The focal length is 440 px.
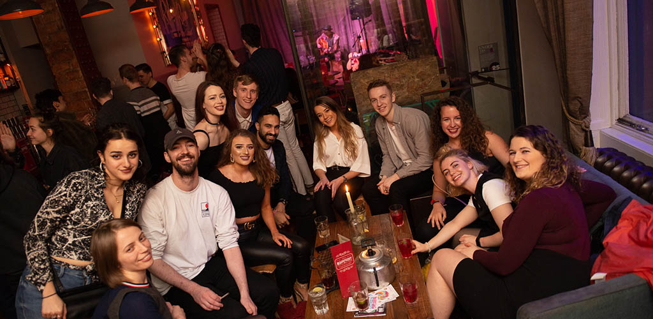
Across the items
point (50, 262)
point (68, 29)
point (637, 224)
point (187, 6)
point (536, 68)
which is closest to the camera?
point (637, 224)

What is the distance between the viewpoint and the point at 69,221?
7.28 ft

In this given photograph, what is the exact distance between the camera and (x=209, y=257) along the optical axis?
2.82 meters

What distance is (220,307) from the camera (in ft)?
8.10

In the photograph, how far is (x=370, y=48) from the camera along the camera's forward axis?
15.2ft

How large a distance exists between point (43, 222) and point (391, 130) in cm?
256

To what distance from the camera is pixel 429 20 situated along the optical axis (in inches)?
182

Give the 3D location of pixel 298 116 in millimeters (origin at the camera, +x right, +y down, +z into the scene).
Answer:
(-440, -683, 6949)

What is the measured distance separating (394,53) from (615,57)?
6.95 feet

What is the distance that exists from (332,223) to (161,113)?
2.57 meters

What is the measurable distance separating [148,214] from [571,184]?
2.30 meters

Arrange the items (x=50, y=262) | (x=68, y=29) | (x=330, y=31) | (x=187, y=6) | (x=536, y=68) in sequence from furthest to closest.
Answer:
(x=187, y=6) > (x=68, y=29) > (x=330, y=31) > (x=536, y=68) > (x=50, y=262)

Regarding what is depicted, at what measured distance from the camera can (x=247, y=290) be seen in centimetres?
261

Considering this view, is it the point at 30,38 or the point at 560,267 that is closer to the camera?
the point at 560,267

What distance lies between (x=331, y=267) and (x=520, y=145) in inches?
45.7

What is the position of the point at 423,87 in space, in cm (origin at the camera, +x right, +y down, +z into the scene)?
(98, -72, 443)

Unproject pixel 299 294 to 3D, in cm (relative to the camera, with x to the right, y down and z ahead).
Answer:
(-19, 97, 315)

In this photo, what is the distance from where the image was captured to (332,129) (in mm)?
3789

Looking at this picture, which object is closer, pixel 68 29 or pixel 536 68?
pixel 536 68

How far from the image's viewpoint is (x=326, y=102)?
144 inches

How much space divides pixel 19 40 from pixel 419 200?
5.87 meters

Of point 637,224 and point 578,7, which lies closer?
point 637,224

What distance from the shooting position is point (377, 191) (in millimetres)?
3709
